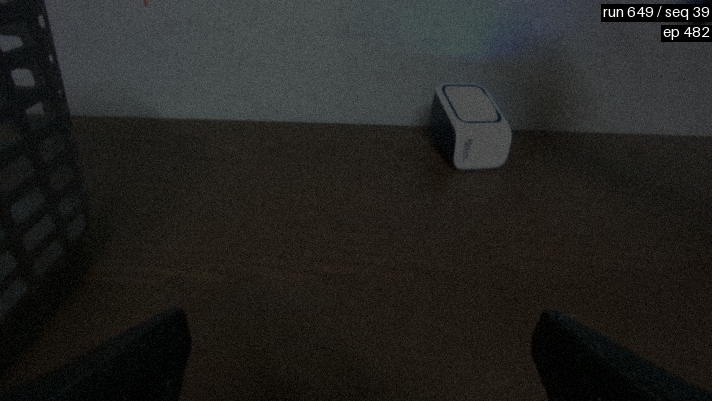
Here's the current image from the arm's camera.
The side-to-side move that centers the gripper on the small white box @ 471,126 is 5.9 in right.
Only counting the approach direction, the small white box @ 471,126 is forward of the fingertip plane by 16.2 in.
